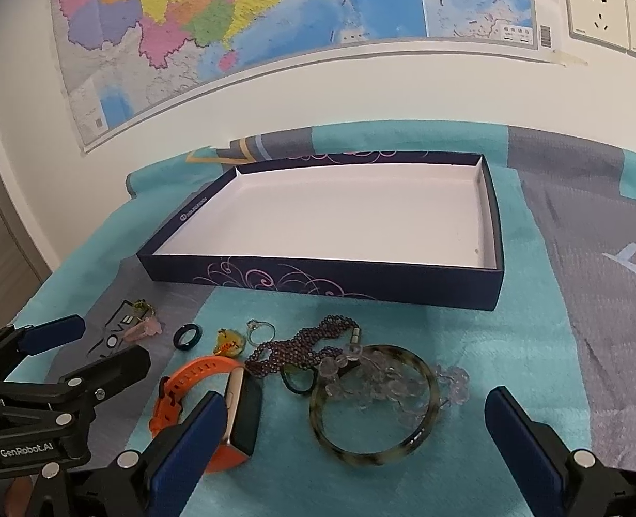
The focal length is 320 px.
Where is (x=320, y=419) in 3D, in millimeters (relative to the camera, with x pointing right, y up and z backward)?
(0, -76, -137)

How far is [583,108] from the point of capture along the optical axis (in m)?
0.259

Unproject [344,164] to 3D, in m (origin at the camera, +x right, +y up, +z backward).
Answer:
(0.027, 0.105, -0.342)

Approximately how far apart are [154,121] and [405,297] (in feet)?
1.854

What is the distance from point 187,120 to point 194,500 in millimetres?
541

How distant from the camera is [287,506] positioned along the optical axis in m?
0.107

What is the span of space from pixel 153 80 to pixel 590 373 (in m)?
0.674

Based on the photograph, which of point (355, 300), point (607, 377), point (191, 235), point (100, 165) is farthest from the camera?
point (100, 165)

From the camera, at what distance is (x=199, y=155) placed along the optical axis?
0.497 m

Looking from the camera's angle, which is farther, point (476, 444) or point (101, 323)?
point (101, 323)

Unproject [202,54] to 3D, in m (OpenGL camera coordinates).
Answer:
(-0.187, 0.324, -0.398)

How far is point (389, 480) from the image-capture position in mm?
107

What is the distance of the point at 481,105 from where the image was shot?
1.060 ft

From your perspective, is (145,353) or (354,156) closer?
(145,353)

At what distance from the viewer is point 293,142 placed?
1.405 ft

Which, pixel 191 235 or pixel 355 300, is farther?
pixel 191 235

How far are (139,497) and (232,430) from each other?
76 millimetres

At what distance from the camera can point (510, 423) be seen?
0.076 metres

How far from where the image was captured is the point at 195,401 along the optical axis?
0.162 m

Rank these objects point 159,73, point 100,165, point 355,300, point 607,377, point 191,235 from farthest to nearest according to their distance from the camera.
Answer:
point 100,165
point 159,73
point 191,235
point 355,300
point 607,377

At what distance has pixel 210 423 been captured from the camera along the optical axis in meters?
0.090

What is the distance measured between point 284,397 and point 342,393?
3.2 centimetres

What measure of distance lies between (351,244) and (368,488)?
177mm
